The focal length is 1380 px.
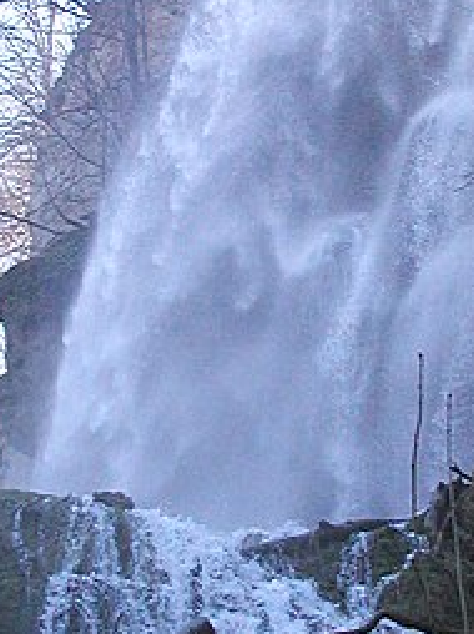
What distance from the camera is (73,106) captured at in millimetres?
23162

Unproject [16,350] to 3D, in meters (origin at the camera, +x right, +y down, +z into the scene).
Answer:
(-3.22, 0.49, 20.11)

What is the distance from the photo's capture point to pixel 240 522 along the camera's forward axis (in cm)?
1379

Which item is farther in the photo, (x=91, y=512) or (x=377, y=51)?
(x=377, y=51)

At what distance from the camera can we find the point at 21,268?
2038cm

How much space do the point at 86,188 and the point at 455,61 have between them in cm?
1020

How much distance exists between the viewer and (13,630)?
789cm

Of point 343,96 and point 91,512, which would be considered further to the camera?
point 343,96

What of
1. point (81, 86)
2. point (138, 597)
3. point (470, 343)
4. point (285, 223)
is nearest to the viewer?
point (138, 597)

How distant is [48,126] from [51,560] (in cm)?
1409

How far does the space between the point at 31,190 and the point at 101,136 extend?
4.51 metres

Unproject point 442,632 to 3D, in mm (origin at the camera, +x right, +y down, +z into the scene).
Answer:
(535, 818, 3649)

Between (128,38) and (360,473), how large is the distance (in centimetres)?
1091

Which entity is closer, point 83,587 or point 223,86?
point 83,587

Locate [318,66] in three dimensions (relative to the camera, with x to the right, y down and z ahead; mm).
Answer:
(988, -3054, 16693)

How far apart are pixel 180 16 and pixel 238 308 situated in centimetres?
829

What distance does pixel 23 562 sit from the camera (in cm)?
859

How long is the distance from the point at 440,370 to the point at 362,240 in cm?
274

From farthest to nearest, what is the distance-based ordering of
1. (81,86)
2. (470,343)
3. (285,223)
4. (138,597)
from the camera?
(81,86) → (285,223) → (470,343) → (138,597)

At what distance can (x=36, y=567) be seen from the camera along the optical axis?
8574mm

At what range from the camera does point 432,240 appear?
44.5ft

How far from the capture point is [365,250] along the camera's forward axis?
1434cm

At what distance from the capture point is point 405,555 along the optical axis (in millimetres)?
8741
